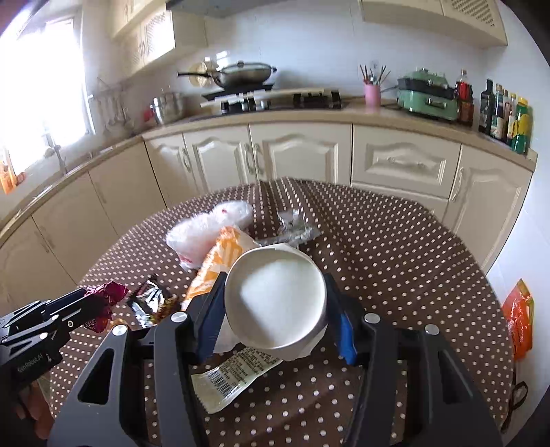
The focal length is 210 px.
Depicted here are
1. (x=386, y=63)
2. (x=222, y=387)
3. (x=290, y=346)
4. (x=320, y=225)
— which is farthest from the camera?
(x=386, y=63)

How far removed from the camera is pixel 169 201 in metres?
1.35

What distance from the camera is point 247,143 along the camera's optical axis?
843mm

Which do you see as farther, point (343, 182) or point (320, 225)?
point (343, 182)

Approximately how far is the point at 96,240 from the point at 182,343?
1319 millimetres

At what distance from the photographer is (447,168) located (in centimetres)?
53.4

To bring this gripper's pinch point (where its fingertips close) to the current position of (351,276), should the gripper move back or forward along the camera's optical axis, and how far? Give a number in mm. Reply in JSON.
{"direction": "forward", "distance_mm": 66}

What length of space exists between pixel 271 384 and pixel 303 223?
19.5 centimetres

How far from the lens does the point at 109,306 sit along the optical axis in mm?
132

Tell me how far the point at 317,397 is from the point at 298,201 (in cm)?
26.2

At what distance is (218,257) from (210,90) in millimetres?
1587

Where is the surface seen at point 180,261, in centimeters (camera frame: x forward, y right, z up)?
(24.5, -11.6, -4.5)

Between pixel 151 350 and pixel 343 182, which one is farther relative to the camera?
pixel 343 182

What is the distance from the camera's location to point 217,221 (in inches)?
8.77

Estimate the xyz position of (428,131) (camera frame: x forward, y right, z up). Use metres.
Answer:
(0.504, 0.505, 0.305)

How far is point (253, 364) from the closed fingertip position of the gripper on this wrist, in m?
0.07

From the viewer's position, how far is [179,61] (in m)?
1.22

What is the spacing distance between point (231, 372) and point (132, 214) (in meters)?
1.35

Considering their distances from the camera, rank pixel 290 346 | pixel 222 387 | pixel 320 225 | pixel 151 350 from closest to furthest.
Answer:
pixel 151 350
pixel 290 346
pixel 222 387
pixel 320 225

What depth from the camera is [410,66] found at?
71.8 centimetres

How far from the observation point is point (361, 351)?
0.197 ft

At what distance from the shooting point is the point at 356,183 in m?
0.74

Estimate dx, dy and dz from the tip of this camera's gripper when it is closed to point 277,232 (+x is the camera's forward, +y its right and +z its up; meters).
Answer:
(0.135, 0.004, 0.027)

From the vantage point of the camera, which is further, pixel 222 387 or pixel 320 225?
pixel 320 225

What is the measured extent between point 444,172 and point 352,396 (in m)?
0.76

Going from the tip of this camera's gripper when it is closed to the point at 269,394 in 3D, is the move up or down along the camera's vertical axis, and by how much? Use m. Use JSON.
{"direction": "down", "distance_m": 0.084}

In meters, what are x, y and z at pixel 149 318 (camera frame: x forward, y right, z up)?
(0.169, -0.122, -0.093)
